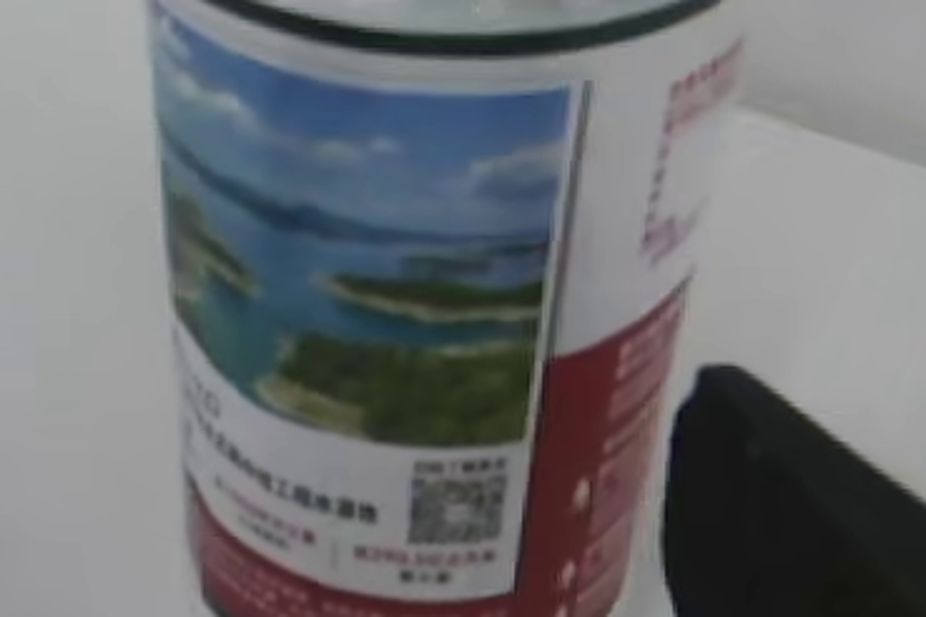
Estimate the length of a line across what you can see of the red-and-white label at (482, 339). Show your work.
Physical size ≈ 5.5 cm
Opposite edges: (176, 330), (672, 345)
Size in pixels = sqrt((672 - 176)^2 + (345 - 330)^2) = 496 px
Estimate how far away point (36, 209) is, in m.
0.293
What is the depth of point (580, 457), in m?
0.132
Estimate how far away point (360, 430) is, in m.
0.126
